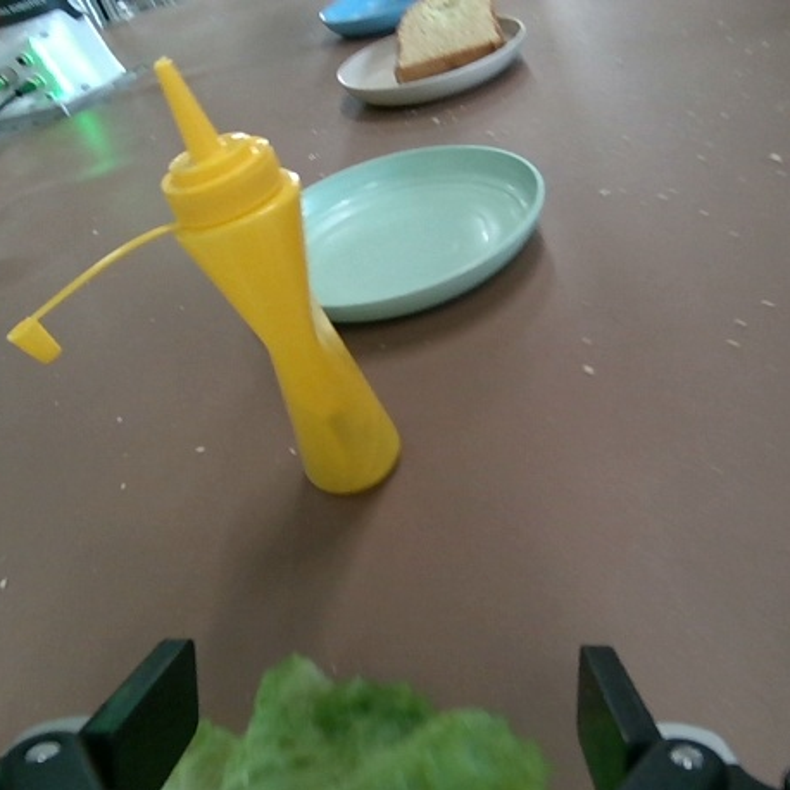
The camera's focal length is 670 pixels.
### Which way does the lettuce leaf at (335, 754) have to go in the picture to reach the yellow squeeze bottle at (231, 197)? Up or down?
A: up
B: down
A

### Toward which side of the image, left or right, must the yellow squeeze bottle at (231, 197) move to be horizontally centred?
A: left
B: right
B

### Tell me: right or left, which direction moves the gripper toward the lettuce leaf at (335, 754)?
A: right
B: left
B

